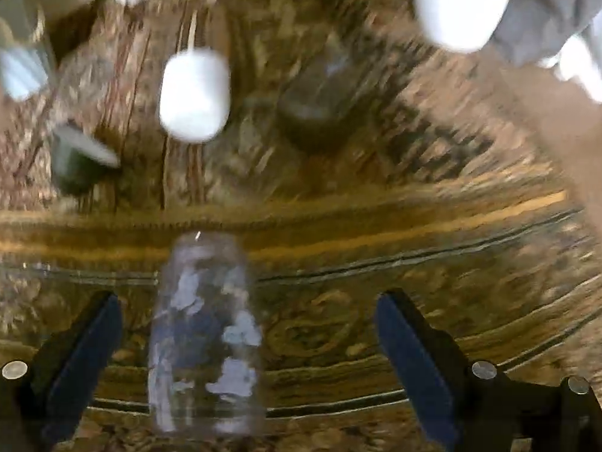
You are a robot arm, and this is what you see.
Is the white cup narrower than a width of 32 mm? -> no
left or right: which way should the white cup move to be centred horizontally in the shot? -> right
